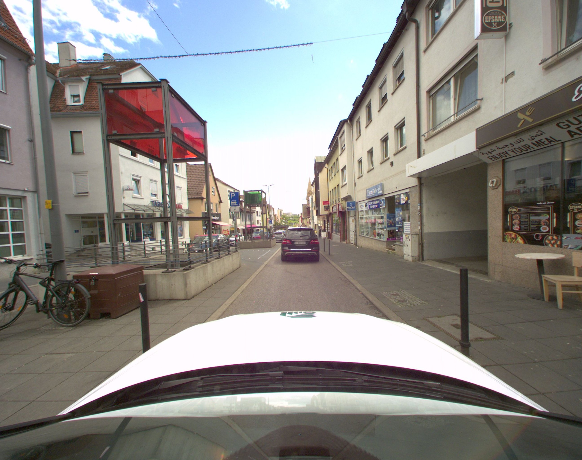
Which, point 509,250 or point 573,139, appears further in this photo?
point 509,250

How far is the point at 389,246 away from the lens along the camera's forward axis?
11505 mm

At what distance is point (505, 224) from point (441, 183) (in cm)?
349

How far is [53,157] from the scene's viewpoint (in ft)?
12.0

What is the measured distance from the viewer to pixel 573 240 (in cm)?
374

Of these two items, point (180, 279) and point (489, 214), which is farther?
point (489, 214)

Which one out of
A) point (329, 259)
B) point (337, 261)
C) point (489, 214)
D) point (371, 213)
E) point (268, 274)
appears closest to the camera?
point (489, 214)

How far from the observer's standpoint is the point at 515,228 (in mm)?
4739

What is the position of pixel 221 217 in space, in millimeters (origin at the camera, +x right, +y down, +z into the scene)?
(-13620, -2068, 40209)

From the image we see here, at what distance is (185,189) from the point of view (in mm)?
24505

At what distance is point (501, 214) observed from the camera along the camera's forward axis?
501 cm

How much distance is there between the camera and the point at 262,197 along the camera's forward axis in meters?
20.8

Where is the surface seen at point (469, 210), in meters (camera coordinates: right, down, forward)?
(6.45, -0.66, 8.06)

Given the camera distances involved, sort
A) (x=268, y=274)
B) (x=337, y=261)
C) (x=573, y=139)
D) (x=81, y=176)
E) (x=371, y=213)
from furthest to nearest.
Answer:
(x=81, y=176) > (x=371, y=213) > (x=337, y=261) > (x=268, y=274) > (x=573, y=139)

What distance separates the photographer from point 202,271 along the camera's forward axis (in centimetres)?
568

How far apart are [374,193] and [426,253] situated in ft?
17.2

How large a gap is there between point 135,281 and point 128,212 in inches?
593

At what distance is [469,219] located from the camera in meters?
8.06

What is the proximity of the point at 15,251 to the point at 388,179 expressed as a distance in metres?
17.6

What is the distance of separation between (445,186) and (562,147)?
4208mm

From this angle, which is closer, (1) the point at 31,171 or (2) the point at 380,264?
(2) the point at 380,264

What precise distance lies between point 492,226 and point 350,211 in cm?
1388

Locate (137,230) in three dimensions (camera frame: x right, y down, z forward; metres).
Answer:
(-15.09, 0.15, 20.93)
